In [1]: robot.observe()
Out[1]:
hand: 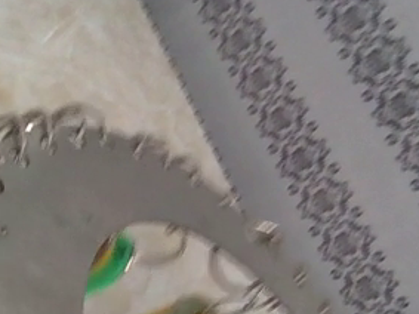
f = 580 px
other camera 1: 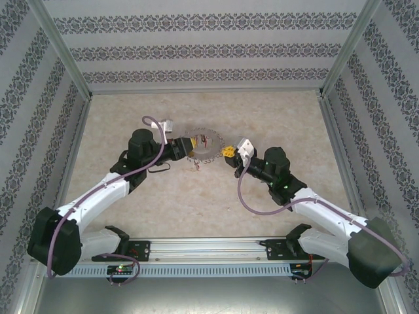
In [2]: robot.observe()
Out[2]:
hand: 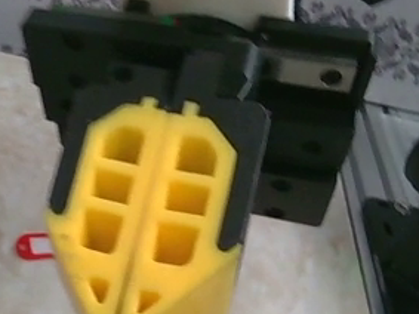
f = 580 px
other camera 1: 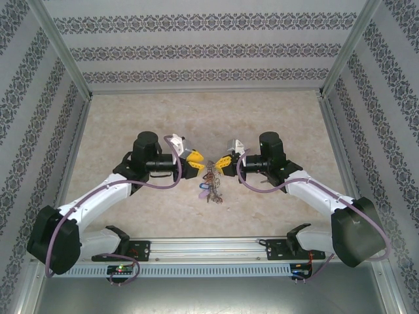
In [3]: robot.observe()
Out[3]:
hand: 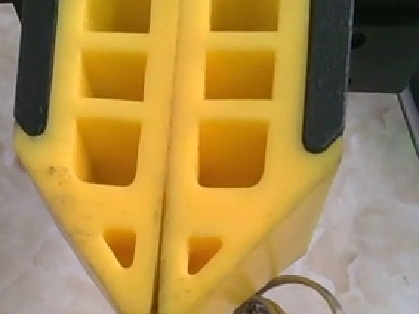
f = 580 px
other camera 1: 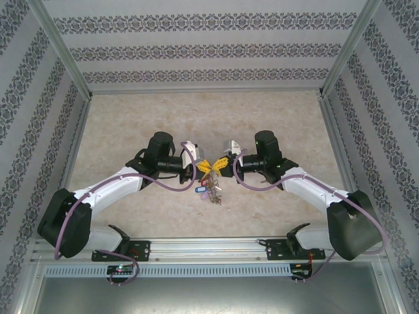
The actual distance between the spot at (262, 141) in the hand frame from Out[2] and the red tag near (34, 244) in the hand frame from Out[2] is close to 30.8 cm.
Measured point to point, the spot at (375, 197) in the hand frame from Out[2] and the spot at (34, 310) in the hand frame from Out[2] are 34.1 cm apart.
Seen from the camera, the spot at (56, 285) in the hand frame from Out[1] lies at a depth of 9.2 cm.
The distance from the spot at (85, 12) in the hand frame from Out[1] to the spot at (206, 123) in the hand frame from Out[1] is 25.5 cm.
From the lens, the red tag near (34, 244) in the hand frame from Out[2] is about 41.6 cm away.
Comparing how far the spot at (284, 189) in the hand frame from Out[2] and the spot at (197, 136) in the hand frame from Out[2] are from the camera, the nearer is the spot at (197, 136) in the hand frame from Out[2].
